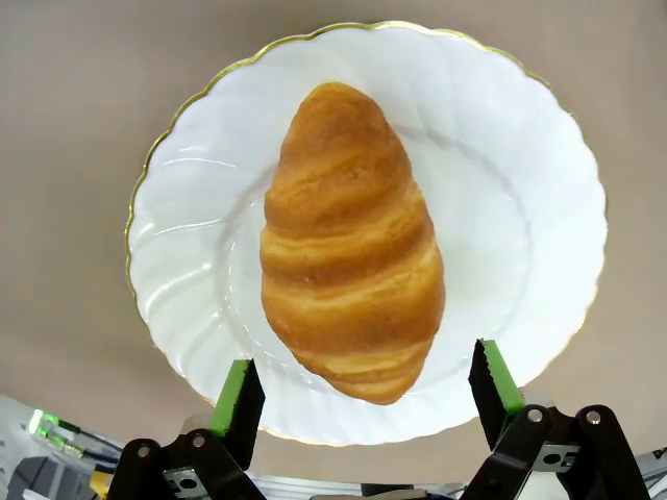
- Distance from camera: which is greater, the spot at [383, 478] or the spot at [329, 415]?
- the spot at [383, 478]
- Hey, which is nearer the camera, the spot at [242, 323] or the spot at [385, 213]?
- the spot at [385, 213]
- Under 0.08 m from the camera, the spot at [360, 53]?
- no
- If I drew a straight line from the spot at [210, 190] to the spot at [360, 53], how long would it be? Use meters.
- approx. 0.074 m
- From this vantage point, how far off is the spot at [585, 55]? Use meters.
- approx. 0.117 m
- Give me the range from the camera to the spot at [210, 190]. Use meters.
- approx. 0.135 m
